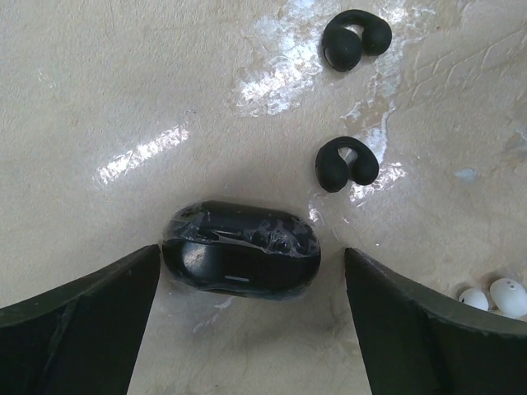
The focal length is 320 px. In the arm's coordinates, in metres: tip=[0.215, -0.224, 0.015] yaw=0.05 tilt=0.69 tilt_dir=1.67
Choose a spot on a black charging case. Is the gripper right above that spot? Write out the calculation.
Black charging case: pixel (231, 248)
Spot straight below the gripper: (251, 253)
Offset right in the picture ≈ -0.007 m
Offset up in the picture ≈ 0.008 m
Picture right, in the arm's axes = (cos(yaw), sin(yaw)) = (cos(0.05), sin(0.05)) = (0.999, 0.050)
Picture up, in the arm's axes = (-sin(yaw), cos(yaw)) = (-0.050, 0.999)
Move = offset right × picture right + offset up × picture up = -0.007 × (0.999, 0.050) + 0.008 × (-0.050, 0.999) = (-0.007, 0.008) m
Goal = tip + move = (0.215, -0.224) + (-0.007, 0.008) = (0.208, -0.216) m
Distance to move = √((-0.007)² + 0.008²) = 0.011 m
Lined up (within 0.02 m)? 0.011 < 0.02, so yes
